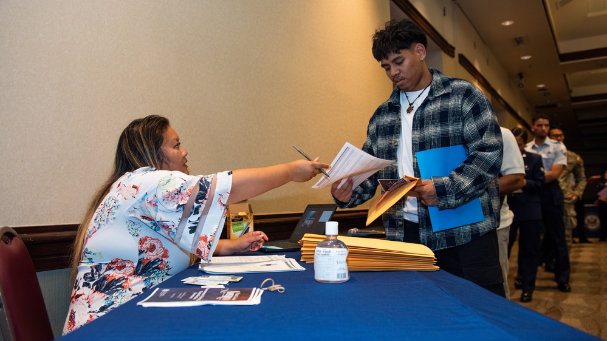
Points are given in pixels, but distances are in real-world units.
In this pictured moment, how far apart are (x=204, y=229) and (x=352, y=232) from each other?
4.33ft

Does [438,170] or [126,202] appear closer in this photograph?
[126,202]

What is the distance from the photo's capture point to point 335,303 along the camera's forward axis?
94 centimetres

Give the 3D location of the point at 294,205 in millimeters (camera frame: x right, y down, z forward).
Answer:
(-57, 239, 3180)

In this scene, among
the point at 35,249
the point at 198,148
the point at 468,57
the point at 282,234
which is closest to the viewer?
the point at 35,249

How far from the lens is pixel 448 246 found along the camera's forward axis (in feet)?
5.65

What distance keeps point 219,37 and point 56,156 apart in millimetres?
1117

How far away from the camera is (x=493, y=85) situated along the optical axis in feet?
29.4

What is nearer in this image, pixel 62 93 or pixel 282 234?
pixel 62 93

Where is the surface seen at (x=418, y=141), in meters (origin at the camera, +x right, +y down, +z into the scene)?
(0.45, -0.11, 1.82)

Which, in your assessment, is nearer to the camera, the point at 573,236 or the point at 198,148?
the point at 198,148

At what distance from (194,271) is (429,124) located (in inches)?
40.0

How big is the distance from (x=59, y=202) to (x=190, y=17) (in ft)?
3.64

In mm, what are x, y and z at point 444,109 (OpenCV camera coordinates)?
(534, -231, 1788)

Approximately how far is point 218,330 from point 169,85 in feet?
5.39

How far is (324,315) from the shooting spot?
2.78 ft

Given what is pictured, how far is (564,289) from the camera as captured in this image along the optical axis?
4625 mm

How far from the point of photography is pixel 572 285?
4.91 m

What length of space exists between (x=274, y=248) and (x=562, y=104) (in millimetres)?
14318

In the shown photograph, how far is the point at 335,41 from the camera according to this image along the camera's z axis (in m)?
3.66

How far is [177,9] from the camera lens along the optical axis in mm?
2270

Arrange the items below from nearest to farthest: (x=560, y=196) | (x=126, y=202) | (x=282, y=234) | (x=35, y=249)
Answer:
1. (x=126, y=202)
2. (x=35, y=249)
3. (x=282, y=234)
4. (x=560, y=196)

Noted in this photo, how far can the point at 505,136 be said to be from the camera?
2.93m
